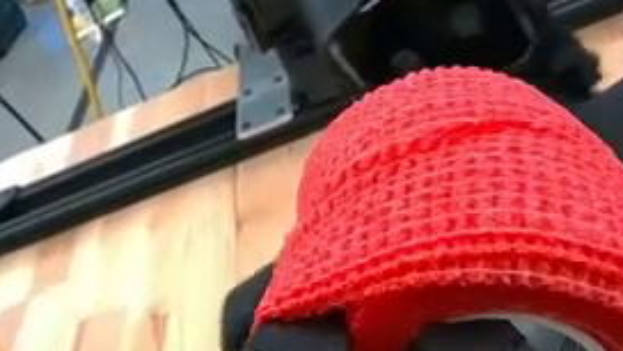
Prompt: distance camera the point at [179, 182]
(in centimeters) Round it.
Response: About 65 cm from the camera.

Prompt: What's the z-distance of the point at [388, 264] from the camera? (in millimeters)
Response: 82 mm from the camera.

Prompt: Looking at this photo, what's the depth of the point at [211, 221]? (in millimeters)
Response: I'd estimate 587 mm.

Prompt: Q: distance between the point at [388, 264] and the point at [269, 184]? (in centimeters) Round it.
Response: My estimate is 51 cm.

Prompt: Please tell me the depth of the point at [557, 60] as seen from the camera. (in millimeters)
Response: Approximately 201 mm.

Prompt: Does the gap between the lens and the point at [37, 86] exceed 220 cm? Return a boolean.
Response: true

